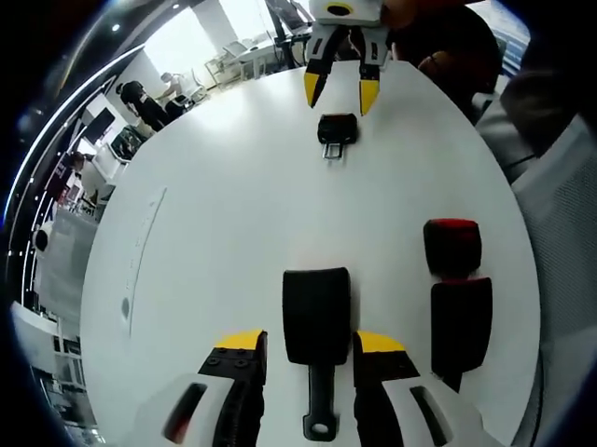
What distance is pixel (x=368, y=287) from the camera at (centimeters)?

Maybe 15.8 cm.

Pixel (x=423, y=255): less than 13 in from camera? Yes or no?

Yes

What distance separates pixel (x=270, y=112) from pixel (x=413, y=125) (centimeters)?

Best guess: 25.1 cm.

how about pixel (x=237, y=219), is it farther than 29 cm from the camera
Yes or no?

No

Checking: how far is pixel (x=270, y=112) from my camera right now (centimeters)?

Roughly 31.6 cm.

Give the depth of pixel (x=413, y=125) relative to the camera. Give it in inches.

That's 8.6 in.

